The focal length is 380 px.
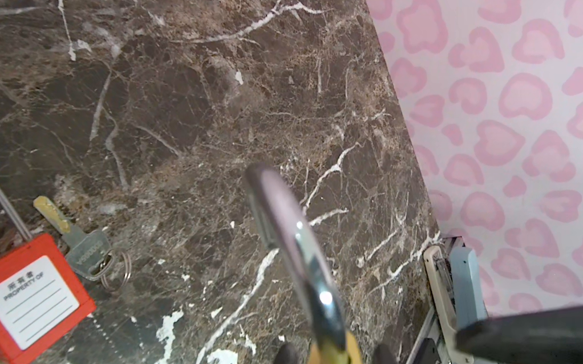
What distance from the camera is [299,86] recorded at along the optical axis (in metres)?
0.395

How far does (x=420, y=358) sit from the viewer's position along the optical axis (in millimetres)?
483

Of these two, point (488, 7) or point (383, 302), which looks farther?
point (488, 7)

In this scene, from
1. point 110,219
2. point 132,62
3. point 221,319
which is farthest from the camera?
point 221,319

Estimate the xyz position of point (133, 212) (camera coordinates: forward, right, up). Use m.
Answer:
(0.260, -0.099, -0.017)

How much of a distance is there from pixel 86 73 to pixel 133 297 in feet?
0.436

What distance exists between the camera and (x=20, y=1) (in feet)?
0.750

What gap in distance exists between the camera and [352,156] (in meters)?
0.449

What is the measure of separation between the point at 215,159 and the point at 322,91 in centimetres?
16.6

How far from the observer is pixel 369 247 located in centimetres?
44.8

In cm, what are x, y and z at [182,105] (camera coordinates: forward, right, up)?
(29.5, -8.0, 5.5)

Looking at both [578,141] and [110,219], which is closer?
[110,219]

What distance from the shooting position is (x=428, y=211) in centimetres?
58.4

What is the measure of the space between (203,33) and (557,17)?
0.467 meters

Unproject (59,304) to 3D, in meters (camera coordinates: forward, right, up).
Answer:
(0.210, -0.113, -0.056)

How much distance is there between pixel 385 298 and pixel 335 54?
0.920 ft

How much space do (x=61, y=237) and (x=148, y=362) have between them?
0.291 feet

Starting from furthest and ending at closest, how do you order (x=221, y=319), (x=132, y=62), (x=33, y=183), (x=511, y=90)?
(x=511, y=90) → (x=221, y=319) → (x=132, y=62) → (x=33, y=183)

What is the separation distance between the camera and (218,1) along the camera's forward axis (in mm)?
332

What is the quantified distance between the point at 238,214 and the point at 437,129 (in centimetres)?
43.8

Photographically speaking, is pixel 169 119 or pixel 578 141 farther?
pixel 578 141

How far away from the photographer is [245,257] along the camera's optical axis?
319mm

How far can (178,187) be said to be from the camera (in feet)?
0.935
